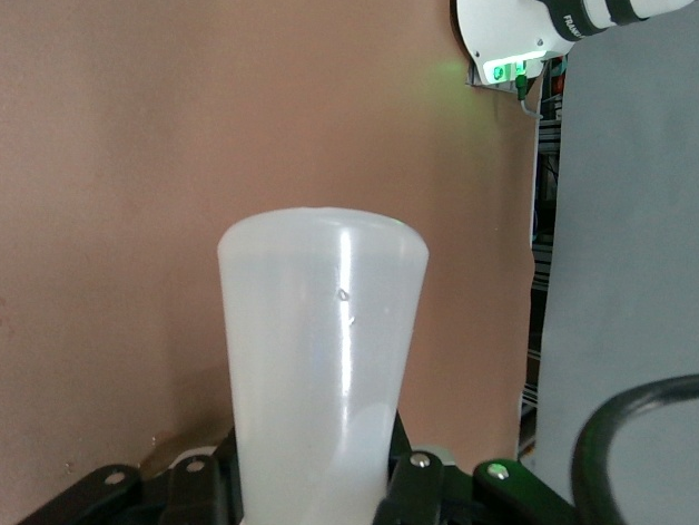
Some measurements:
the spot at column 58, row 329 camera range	31.0 cm
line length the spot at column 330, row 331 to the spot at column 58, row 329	27.1 cm
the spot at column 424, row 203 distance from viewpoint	54.9 cm
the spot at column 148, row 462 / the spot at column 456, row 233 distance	45.2 cm
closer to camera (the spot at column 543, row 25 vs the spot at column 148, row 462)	the spot at column 148, row 462
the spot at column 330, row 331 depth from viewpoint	13.4 cm
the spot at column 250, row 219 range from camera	14.5 cm
